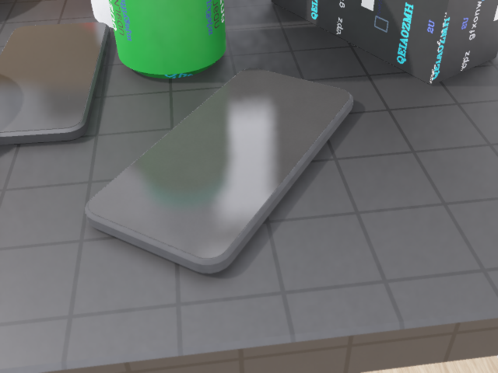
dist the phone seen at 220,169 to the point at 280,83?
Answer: 8.8cm
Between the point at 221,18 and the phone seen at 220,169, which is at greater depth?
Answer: the point at 221,18
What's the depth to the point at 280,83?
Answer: 33.3cm
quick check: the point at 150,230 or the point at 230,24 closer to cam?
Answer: the point at 150,230
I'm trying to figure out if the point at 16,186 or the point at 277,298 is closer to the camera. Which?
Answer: the point at 277,298
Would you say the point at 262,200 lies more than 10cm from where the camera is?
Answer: yes
